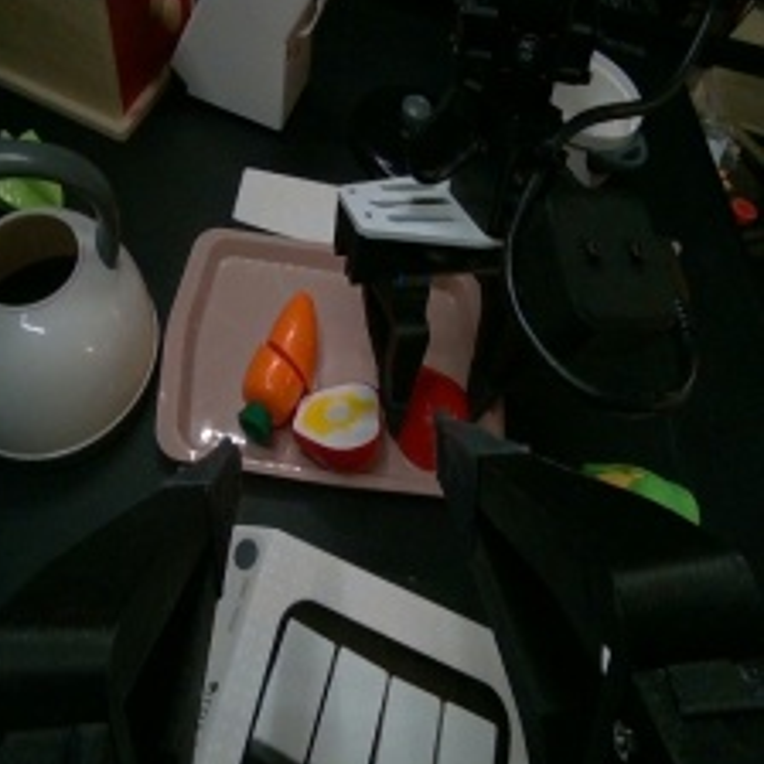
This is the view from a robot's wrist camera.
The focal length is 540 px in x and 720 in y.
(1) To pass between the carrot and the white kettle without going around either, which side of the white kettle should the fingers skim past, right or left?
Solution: right
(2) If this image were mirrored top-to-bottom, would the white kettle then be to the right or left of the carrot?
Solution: left
